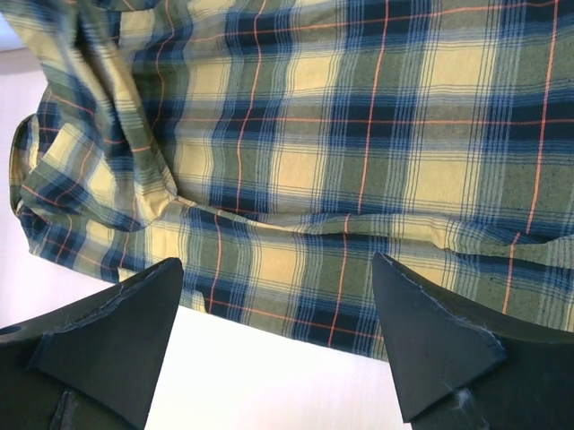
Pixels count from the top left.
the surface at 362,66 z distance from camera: 0.334 m
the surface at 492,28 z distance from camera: 0.292 m
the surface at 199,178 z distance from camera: 0.401 m
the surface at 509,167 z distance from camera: 0.275 m
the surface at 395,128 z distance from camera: 0.319 m
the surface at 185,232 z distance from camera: 0.395 m
